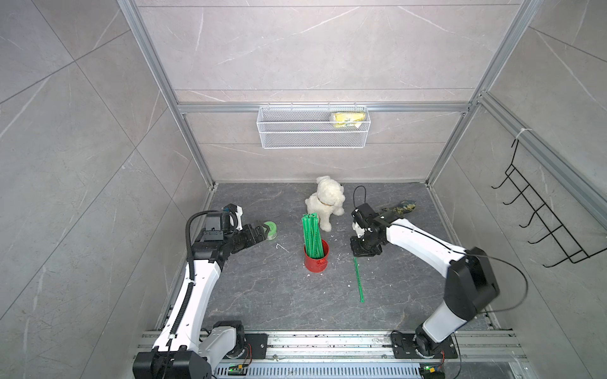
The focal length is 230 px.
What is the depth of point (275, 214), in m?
1.102
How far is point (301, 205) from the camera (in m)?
1.135
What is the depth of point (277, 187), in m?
1.214
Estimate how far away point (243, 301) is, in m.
0.846
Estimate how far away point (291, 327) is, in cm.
79.1
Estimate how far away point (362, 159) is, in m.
1.158
